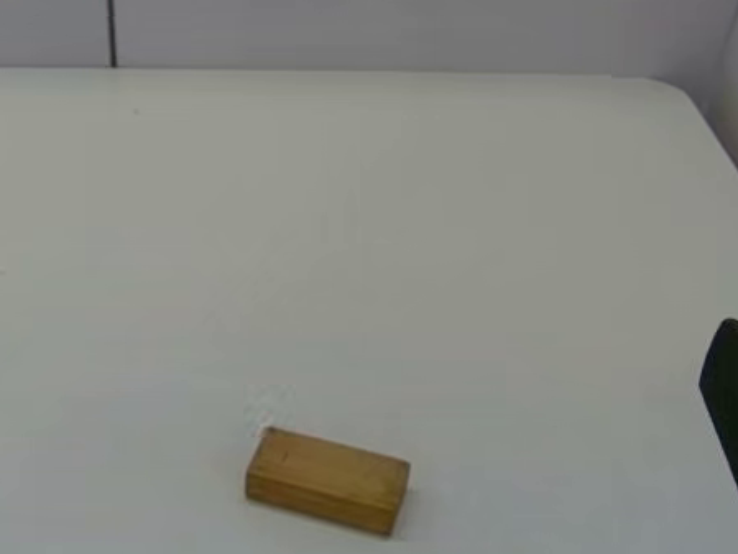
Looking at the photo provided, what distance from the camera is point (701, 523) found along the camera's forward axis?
39.3 centimetres

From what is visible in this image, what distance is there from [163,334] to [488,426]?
0.143m

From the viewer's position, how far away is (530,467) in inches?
16.08

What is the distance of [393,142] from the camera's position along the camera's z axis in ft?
2.022

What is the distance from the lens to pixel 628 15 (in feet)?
2.250

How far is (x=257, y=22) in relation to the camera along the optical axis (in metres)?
0.663

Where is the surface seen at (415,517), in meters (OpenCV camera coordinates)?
(0.016, 0.086, 0.381)

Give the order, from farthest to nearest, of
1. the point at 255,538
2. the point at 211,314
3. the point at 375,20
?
the point at 375,20
the point at 211,314
the point at 255,538

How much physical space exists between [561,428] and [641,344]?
0.236 feet

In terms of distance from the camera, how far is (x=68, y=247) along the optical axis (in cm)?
50.4

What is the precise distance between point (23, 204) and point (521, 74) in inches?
12.92

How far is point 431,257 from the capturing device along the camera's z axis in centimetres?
52.4

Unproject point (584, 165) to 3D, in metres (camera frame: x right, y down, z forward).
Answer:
(0.113, -0.058, 0.615)

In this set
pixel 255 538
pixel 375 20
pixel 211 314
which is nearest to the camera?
pixel 255 538

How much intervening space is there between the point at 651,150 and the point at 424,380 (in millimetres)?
257

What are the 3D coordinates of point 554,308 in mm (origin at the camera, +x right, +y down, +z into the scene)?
(81, 16, 497)

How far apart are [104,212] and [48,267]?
0.055 meters

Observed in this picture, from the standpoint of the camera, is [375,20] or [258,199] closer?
[258,199]

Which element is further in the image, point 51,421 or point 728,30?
point 728,30

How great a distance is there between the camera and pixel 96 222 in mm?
526

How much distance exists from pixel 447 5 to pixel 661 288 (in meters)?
0.241

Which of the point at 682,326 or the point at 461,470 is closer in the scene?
the point at 461,470

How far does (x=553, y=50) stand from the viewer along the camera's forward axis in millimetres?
696
